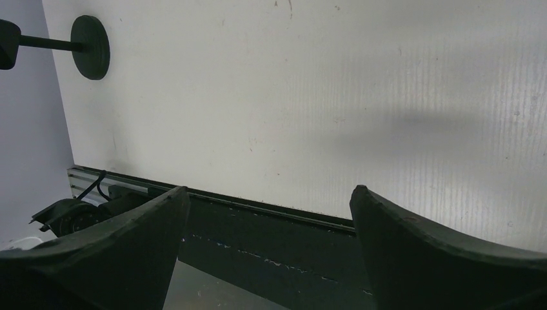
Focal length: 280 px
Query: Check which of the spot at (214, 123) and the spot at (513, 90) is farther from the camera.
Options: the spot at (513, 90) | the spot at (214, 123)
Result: the spot at (214, 123)
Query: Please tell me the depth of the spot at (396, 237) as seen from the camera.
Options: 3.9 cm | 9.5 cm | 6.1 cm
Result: 9.5 cm
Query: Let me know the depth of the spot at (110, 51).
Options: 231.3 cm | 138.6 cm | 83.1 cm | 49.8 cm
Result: 49.8 cm
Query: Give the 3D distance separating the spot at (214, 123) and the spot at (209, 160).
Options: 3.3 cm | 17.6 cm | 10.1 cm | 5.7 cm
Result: 5.7 cm
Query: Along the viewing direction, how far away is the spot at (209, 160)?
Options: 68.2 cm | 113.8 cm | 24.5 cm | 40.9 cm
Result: 40.9 cm
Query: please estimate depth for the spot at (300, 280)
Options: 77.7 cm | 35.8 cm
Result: 35.8 cm
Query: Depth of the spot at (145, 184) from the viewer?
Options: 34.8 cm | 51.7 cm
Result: 51.7 cm
